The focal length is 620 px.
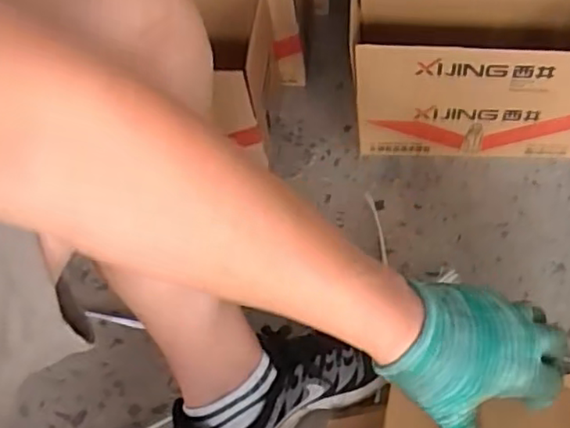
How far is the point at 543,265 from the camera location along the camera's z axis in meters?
0.802

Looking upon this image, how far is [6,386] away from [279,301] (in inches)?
7.98

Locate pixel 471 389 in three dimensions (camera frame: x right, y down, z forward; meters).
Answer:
(0.132, 0.123, 0.423)

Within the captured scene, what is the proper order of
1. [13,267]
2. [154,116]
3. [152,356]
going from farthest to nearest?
[152,356] > [13,267] > [154,116]

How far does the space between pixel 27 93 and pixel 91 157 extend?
39 mm

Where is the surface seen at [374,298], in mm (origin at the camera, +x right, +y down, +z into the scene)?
(60, 54, 399)

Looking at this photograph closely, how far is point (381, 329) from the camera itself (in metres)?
0.402

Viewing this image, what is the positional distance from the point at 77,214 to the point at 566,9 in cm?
78.7

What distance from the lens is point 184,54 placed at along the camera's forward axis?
455 millimetres

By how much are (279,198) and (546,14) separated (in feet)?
2.259

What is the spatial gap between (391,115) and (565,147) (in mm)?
273

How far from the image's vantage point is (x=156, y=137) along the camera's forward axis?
329mm

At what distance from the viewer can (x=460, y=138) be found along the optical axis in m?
0.874

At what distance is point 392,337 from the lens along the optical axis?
0.406 meters

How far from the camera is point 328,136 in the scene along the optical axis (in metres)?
0.942

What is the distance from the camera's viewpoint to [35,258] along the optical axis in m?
0.447

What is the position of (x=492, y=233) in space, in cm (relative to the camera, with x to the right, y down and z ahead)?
(29.3, 2.7, 84.1)

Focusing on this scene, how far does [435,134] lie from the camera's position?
87.7 cm

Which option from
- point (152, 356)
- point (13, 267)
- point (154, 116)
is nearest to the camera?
point (154, 116)

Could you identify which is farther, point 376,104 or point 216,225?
point 376,104

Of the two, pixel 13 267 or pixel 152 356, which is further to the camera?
pixel 152 356

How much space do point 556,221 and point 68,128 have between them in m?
0.716

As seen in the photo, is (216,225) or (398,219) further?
(398,219)
